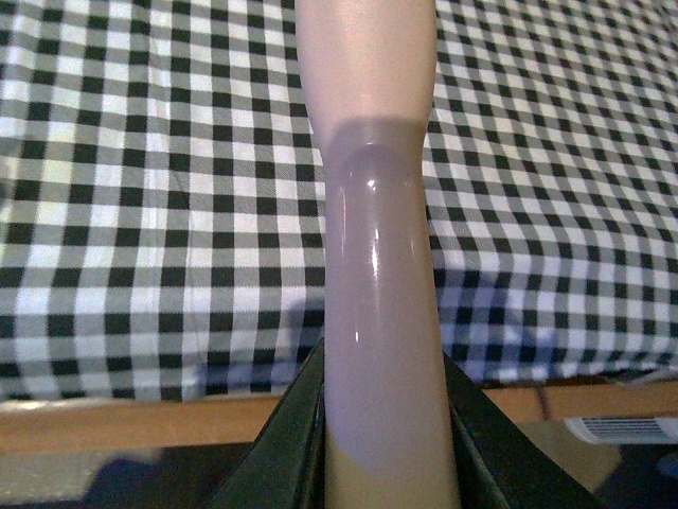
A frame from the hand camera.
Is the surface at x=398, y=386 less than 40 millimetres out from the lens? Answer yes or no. no
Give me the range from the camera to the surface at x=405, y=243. around 8.5 centimetres
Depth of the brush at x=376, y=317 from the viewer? around 7.8 centimetres
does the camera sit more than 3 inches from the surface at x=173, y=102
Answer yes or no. yes
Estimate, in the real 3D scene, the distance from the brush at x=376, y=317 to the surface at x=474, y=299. around 17.0 centimetres
